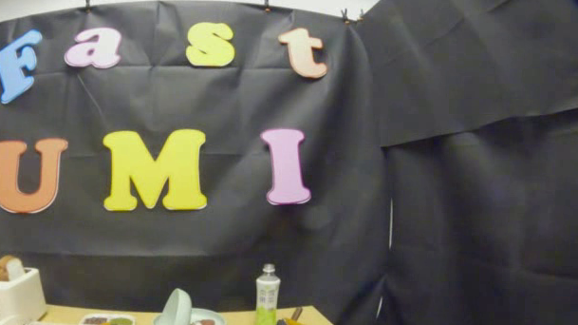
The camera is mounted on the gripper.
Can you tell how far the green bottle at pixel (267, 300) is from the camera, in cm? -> 68.0 cm
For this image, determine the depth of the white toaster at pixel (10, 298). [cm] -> 40.6 cm
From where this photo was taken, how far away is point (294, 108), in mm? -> 1126 mm
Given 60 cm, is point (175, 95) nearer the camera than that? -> No
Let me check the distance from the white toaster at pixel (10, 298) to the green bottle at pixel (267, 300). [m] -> 0.639 m
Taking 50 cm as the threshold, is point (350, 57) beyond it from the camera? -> Yes
